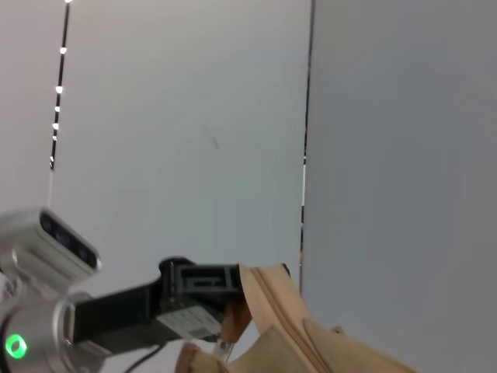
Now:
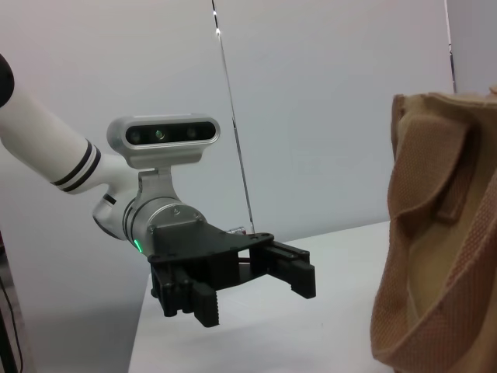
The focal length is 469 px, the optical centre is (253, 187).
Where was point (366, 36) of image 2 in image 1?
[221, 191]
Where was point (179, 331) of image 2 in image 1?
out of view
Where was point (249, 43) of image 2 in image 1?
[88, 162]
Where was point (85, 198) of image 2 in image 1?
out of view
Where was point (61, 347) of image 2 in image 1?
out of view
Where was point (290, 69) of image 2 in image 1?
[128, 203]
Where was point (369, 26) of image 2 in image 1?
[226, 181]
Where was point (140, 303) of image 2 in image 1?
out of view
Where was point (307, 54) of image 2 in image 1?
[153, 191]
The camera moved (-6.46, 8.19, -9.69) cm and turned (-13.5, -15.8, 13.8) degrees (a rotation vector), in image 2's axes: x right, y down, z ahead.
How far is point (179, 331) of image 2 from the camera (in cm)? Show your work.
In image 1: out of view, so can't triangulate
Depth: about 57.5 cm
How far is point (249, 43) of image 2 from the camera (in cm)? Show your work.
In image 1: (88, 162)
Lens distortion: small
With the camera's turn undone = (88, 162) rotated by (13.5, 15.8, -13.8) degrees = (206, 77)
Parallax in x = 206 - 249 = -43 px
Pixels from centre = 206 - 253 = -47 px
Depth = (focal length * move right - pixels from centre * move ahead) / parallax = (469 * (-6.46) - (-47) * (-9.69)) / (-43) = (-3029.74 - 455.43) / (-43) = -3485.17 / (-43) = 81.1 cm
